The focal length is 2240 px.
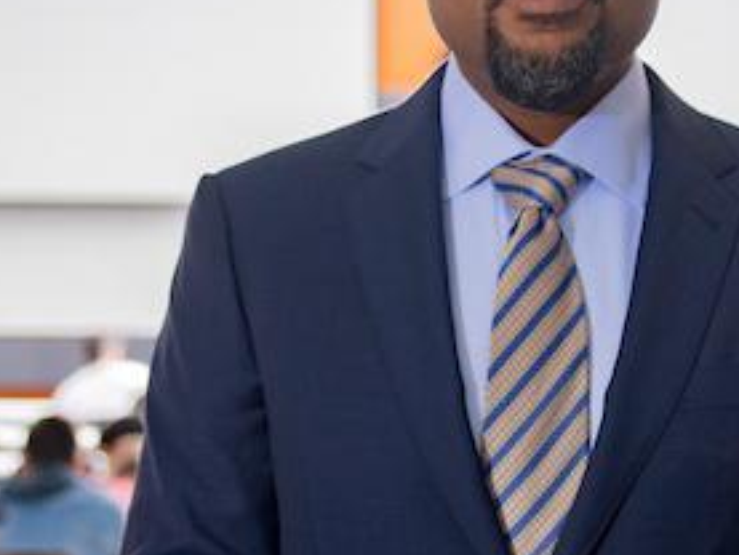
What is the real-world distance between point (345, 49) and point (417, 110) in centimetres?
1293

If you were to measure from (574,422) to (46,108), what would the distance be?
13448mm

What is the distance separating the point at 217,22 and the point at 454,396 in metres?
13.2

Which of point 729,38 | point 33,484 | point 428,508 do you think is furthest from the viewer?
point 729,38

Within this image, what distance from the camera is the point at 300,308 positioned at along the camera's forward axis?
1.67m

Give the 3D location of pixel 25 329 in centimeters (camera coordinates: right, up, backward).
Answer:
(-223, -34, -1494)

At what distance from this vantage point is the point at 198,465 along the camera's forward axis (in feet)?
5.48

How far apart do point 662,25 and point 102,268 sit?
4.00 meters

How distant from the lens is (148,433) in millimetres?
1697

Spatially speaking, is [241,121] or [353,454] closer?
[353,454]

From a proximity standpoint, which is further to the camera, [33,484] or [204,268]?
[33,484]

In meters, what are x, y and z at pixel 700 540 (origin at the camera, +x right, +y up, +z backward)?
(0.24, -0.19, -1.60)

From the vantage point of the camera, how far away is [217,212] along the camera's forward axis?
172 centimetres

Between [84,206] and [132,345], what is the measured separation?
96 centimetres

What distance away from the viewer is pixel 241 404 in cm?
167

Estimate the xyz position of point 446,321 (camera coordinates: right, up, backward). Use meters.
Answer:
(0.06, -0.03, -1.66)

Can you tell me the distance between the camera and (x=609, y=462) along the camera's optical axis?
1.59 m

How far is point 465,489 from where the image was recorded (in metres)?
1.60

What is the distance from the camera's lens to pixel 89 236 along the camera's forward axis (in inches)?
589

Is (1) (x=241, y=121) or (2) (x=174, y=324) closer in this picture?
(2) (x=174, y=324)

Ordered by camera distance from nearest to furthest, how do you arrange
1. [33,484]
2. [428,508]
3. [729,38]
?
[428,508] → [33,484] → [729,38]

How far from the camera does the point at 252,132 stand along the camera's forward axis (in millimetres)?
14730

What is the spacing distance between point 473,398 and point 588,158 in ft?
0.67
